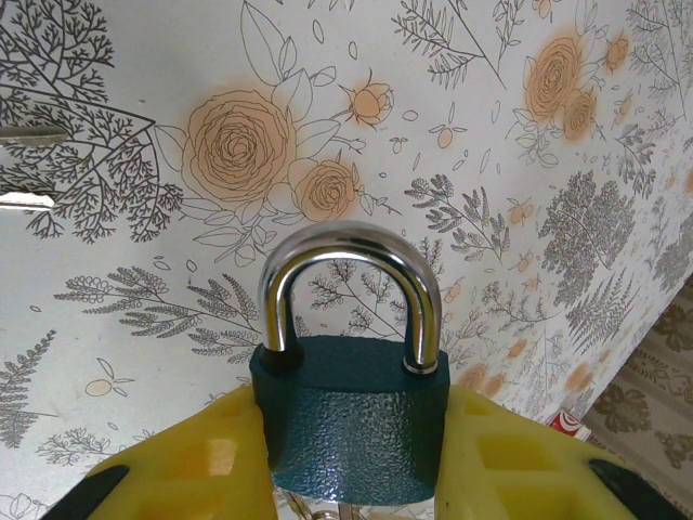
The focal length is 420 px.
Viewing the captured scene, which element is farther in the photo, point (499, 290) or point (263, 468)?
point (499, 290)

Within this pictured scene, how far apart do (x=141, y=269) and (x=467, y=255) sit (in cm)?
17.6

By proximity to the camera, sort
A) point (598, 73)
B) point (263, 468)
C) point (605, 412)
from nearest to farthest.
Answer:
point (263, 468) → point (598, 73) → point (605, 412)

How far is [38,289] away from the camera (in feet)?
0.43

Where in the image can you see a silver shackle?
(347, 255)

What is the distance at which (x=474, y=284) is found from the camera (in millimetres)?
268

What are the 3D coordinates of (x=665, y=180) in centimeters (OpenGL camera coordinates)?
(27.5, 7.0, -36.4)

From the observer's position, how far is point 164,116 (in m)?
0.13

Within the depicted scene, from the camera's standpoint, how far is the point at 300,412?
0.260ft

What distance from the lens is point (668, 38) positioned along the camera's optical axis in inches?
10.46

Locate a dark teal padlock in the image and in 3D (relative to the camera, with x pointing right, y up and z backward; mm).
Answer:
[352, 418], at (0, -29, -78)

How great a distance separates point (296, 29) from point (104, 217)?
0.09m

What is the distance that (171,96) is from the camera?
128 mm

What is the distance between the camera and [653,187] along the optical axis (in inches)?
14.03

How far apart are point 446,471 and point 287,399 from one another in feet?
0.10

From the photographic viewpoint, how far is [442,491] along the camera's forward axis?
61mm

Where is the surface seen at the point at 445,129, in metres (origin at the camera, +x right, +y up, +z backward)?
(0.044, 0.061, -0.195)

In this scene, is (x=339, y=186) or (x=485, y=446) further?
(x=339, y=186)

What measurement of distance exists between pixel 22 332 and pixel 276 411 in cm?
10.5
